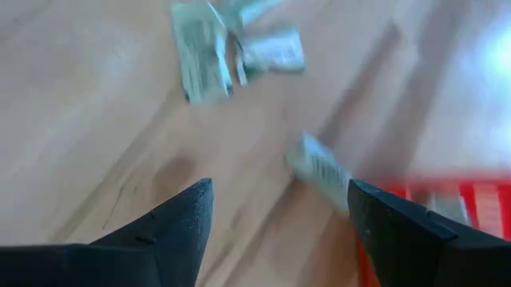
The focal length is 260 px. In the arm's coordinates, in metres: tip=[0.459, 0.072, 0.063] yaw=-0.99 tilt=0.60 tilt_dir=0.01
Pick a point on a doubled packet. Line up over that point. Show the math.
Doubled packet: at (200, 27)
Spot straight below the gripper: (239, 185)
Gap right in the image ≈ -0.031 m
Gap up in the image ≈ 0.099 m
Image right, in the arm's axes = (cos(yaw), sin(yaw)) = (cos(-0.99), sin(-0.99)) = (0.549, -0.836)
Image up, in the arm's axes = (-sin(yaw), cos(yaw)) = (0.836, 0.549)
Move = gap right × image right + gap up × image up = -0.031 × (0.549, -0.836) + 0.099 × (0.836, 0.549) = (0.066, 0.080) m
New position = tip + move = (0.459, 0.072) + (0.066, 0.080) = (0.525, 0.152) m
Distance to move = √(0.066² + 0.080²) = 0.104 m
Lined up already (within 0.02 m)? 0.104 ≥ 0.02, so no
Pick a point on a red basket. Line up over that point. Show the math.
Red basket: at (485, 192)
Spot straight below the gripper: (239, 185)
Gap right in the image ≈ 0.185 m
Gap up in the image ≈ -0.006 m
Image right, in the arm's axes = (cos(yaw), sin(yaw)) = (cos(-0.99), sin(-0.99)) = (0.549, -0.836)
Image up, in the arm's axes = (-sin(yaw), cos(yaw)) = (0.836, 0.549)
Move = gap right × image right + gap up × image up = 0.185 × (0.549, -0.836) + (-0.006) × (0.836, 0.549) = (0.097, -0.158) m
New position = tip + move = (0.459, 0.072) + (0.097, -0.158) = (0.556, -0.086) m
Distance to move = √(0.097² + (-0.158)²) = 0.185 m
Lined up already (within 0.02 m)? 0.185 ≥ 0.02, so no
